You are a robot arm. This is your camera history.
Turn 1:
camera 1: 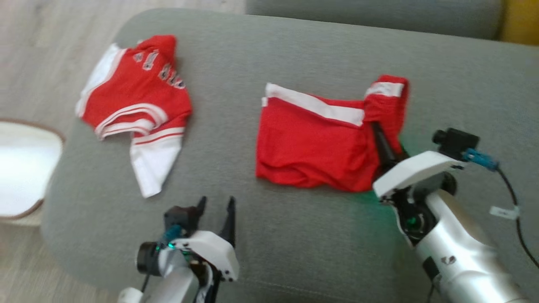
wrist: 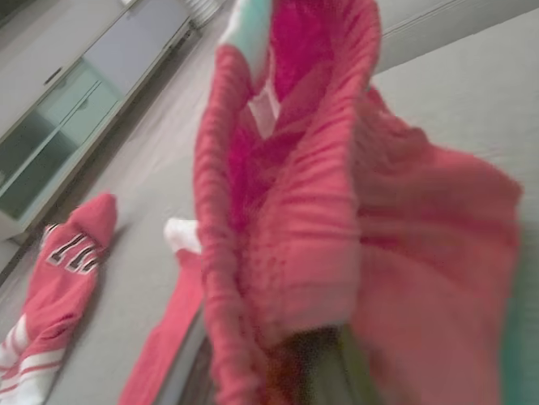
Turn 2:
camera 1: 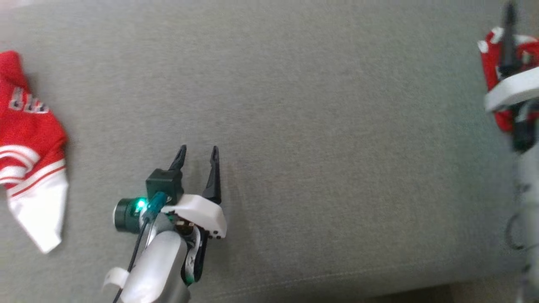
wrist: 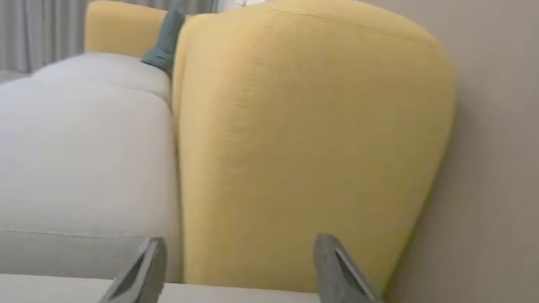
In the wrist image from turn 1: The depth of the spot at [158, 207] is 16.5 inches.
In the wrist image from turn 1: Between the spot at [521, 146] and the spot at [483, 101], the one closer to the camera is the spot at [521, 146].
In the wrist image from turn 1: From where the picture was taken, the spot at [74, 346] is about 13.2 inches away.
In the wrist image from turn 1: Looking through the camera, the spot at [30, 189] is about 81.3 inches away.
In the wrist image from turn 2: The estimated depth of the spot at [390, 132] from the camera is 18.0 inches.
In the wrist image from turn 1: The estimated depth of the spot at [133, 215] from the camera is 18.0 inches.
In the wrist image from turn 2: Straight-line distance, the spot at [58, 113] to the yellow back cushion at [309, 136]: 26.8 inches.
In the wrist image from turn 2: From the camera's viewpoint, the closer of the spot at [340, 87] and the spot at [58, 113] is the spot at [340, 87].
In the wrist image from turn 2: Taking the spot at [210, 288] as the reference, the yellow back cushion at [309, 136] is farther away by 2.5 inches.
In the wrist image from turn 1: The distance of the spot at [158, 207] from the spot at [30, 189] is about 78.6 inches.
